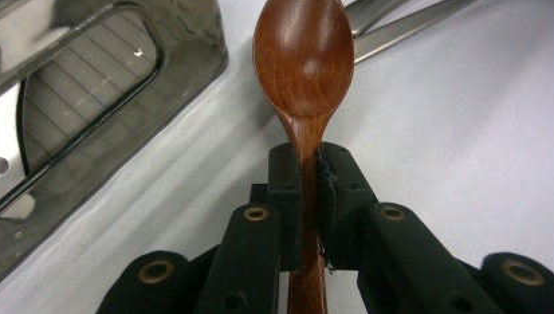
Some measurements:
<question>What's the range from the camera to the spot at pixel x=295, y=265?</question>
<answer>Roughly 77 millimetres</answer>
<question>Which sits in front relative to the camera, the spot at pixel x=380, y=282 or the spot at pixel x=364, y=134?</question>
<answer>The spot at pixel x=380, y=282</answer>
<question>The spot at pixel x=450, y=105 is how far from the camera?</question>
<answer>Roughly 141 millimetres</answer>
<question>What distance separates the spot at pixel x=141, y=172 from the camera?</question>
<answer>Roughly 127 millimetres</answer>
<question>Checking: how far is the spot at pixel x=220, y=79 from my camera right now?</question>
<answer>Roughly 144 millimetres</answer>
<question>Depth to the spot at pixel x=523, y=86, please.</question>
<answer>Roughly 145 millimetres</answer>
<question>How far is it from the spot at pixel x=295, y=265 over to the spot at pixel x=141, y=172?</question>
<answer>Roughly 84 millimetres</answer>
